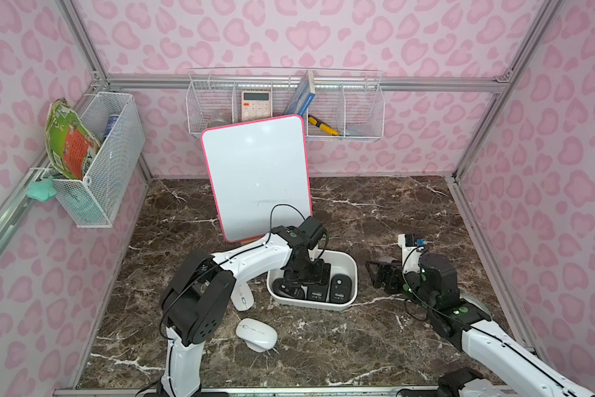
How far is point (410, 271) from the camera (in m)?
0.756
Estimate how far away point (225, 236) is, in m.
0.976
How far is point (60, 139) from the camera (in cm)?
72.7
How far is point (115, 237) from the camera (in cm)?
107.2
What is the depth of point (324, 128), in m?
1.000
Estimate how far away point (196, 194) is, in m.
1.188
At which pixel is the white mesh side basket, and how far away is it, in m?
(96, 201), 0.747 m
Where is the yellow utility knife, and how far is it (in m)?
(325, 127), 1.001 m
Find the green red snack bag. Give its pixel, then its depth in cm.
(71, 144), 75.6 cm
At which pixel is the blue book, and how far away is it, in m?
(302, 98), 0.892 m
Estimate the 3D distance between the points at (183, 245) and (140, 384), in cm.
39.9
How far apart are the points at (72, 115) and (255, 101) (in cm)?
46.5
